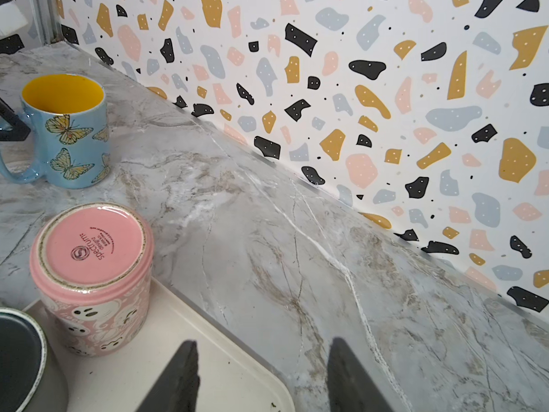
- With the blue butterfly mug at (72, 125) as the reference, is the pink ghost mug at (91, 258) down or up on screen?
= down
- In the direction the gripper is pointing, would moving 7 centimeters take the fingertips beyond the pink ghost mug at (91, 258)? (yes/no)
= no
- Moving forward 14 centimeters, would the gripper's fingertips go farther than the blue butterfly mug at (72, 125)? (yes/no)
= no
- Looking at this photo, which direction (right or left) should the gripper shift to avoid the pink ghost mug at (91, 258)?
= right
